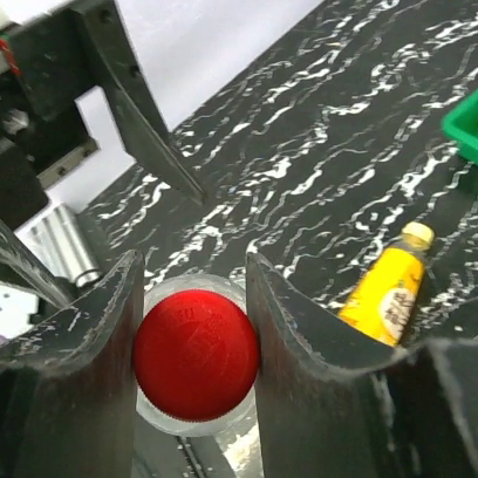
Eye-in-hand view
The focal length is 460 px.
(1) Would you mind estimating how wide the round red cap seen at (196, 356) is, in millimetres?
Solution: 30 millimetres
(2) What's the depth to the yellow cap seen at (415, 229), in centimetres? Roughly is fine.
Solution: 52 centimetres
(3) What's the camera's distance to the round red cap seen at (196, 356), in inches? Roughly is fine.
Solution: 4 inches
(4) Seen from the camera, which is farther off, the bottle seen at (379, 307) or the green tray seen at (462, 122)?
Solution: the green tray
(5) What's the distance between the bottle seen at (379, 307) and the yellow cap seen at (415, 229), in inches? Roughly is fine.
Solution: 4 inches
